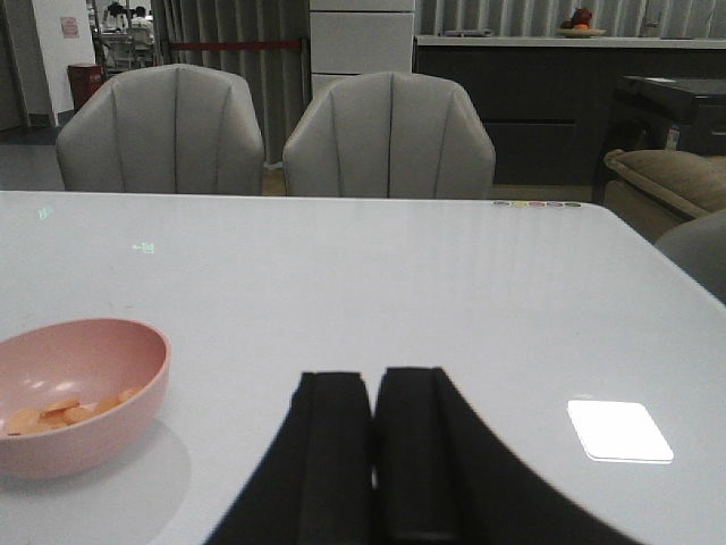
**How far from the camera would you say the spot at pixel [225, 369] is? Give it in millimeters. No need to be exact.**
463

**camera to the spot at pixel [60, 198] longer than camera to the spot at pixel [413, 140]? Reply YES or NO.**
NO

**Along the viewing direction, how far away is the spot at pixel [207, 451]? Give it in millimeters. No need to be exact.**
373

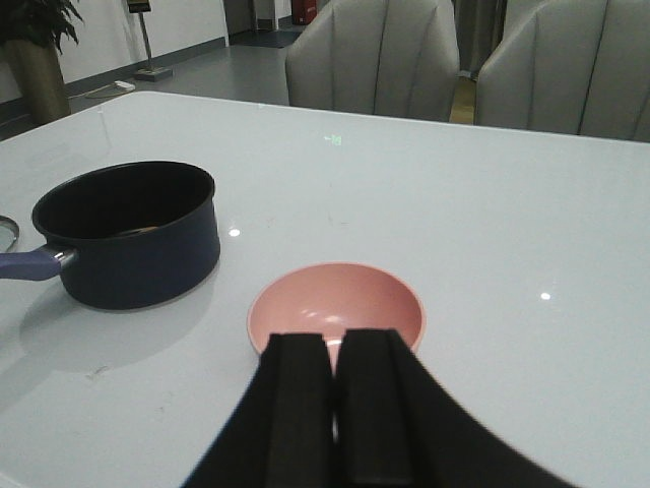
**How far from the camera would you say the spot at pixel [171, 309] is? Give it in millimeters. No need to be exact.**
479

**camera to the spot at pixel [165, 109] longer than camera to the spot at pixel [156, 170]? Reply YES or NO.**
YES

**Along the viewing direction, how far away is the spot at pixel [77, 465]? Give it in millimeters. No need to be exact.**
343

